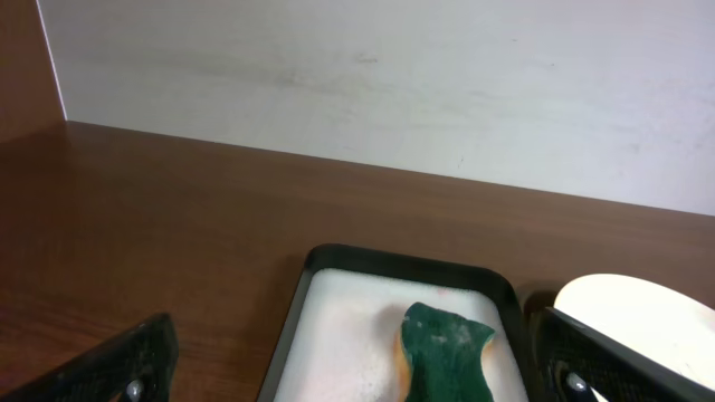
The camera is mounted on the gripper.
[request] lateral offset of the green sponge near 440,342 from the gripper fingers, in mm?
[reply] Right: 60mm
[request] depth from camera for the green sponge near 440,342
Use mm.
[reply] About 264mm
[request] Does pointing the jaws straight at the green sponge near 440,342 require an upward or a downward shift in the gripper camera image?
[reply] Down
